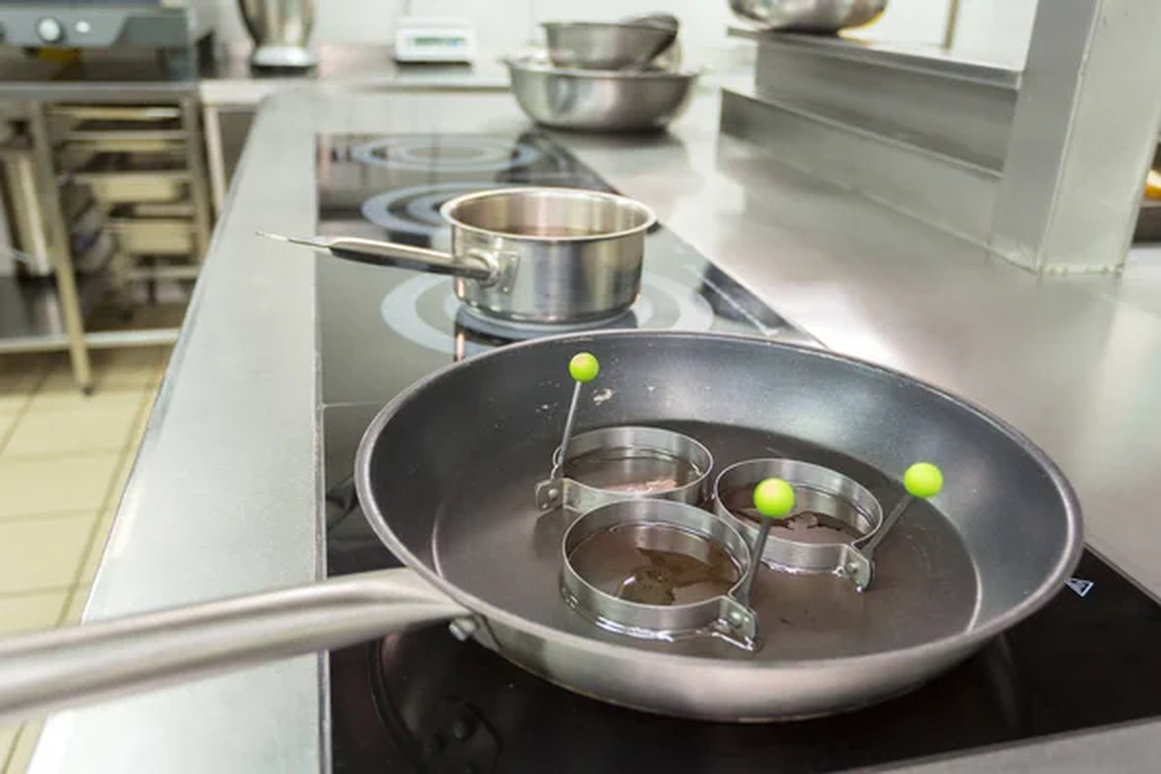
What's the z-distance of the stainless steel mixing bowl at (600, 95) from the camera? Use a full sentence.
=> The stainless steel mixing bowl at (600, 95) sits 178.1 cm from the camera.
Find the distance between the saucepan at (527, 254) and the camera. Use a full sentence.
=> The estimated depth of the saucepan at (527, 254) from the camera is 104.7 cm.
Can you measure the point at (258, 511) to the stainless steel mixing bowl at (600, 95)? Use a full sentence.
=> A straight line from the point at (258, 511) to the stainless steel mixing bowl at (600, 95) would be 104.9 cm long.
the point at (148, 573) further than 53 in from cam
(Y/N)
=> N
